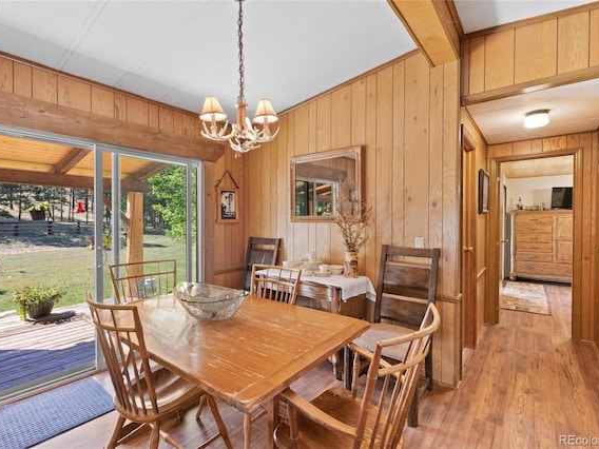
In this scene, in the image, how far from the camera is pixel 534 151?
153 inches

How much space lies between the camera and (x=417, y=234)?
8.96ft

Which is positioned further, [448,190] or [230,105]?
[230,105]

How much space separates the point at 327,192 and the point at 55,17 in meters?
2.47

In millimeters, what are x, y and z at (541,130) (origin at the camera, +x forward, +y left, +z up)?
(3538, -2654, 1038)

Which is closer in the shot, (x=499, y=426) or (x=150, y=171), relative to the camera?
(x=499, y=426)

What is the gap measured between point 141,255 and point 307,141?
210cm

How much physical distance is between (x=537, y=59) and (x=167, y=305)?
3024mm

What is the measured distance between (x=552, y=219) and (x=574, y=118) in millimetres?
4391

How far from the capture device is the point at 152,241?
3143 mm

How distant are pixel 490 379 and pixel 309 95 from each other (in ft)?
10.4

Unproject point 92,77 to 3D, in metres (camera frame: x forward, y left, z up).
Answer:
(2.56, 1.73, 1.23)

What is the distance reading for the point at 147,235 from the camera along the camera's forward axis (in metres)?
3.09

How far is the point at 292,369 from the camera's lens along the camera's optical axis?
1.25 m

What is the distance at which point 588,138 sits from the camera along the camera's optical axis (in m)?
3.55

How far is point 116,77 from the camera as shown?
260cm

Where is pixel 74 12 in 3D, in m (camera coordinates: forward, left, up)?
(1.84, 1.35, 1.27)

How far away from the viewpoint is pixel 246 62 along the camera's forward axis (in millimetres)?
2577

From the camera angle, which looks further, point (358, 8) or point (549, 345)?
point (549, 345)

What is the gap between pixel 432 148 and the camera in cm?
263

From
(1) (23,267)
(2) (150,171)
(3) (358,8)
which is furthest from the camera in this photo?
(2) (150,171)

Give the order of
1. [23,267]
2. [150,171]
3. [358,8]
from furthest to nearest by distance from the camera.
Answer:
[150,171], [23,267], [358,8]

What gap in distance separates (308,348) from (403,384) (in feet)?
1.46
